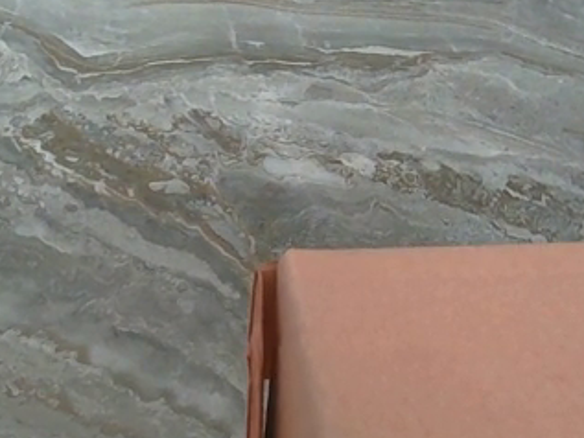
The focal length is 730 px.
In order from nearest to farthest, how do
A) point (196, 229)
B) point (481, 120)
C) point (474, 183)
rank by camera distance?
point (196, 229) < point (474, 183) < point (481, 120)

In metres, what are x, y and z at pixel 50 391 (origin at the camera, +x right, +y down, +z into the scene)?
(-0.079, 0.056, 0.230)

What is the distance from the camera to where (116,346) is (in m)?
0.25

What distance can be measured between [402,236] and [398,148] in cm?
5.8

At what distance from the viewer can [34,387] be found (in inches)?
9.03

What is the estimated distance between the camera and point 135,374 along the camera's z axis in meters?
0.24

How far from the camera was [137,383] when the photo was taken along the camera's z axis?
241mm

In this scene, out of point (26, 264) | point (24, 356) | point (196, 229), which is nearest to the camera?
point (24, 356)

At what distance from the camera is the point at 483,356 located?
0.204 feet

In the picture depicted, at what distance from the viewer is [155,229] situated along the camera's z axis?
28.5 cm

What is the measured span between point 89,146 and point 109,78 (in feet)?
0.15

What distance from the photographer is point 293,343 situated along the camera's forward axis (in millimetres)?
65

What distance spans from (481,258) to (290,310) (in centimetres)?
2.1

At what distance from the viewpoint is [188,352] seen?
0.26 meters

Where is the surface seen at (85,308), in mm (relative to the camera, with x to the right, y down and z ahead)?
(-74, 32, 254)

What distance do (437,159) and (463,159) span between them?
0.61 inches

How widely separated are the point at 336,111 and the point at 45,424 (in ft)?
0.69

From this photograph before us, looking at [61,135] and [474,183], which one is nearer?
[61,135]

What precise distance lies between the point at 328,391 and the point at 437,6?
436 millimetres

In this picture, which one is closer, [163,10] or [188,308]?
[188,308]

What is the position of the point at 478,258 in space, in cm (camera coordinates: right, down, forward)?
(1.9, 0.4, 7.6)

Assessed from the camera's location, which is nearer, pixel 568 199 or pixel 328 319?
pixel 328 319

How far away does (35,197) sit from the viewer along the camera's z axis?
0.911 feet
